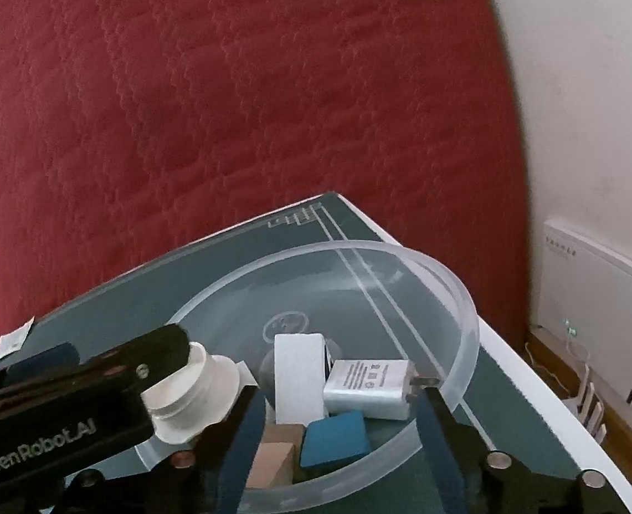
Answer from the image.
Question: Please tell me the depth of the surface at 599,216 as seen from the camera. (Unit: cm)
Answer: That's 53.8 cm.

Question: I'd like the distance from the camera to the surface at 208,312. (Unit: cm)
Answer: Approximately 26.9 cm.

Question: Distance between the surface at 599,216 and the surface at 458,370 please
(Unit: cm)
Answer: It's about 68.3 cm.

